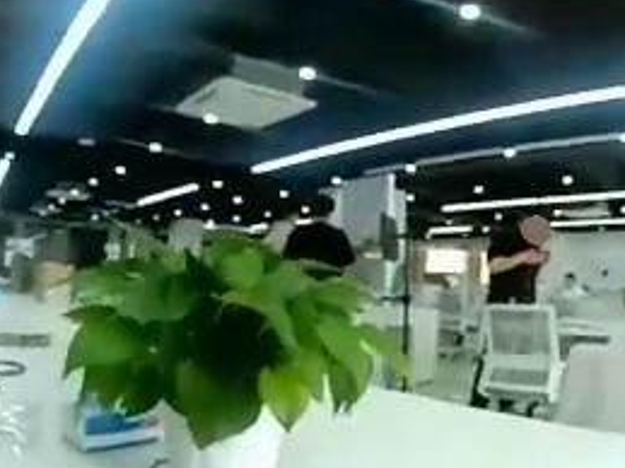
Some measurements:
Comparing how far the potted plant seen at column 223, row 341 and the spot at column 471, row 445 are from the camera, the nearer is the potted plant seen at column 223, row 341.
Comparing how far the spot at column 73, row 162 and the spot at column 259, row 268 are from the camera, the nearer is the spot at column 259, row 268.
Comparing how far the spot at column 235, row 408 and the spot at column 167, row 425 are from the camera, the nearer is the spot at column 235, row 408.
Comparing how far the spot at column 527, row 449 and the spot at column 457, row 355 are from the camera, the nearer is the spot at column 527, row 449.
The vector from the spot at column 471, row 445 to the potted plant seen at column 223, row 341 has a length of 51.8 centimetres.
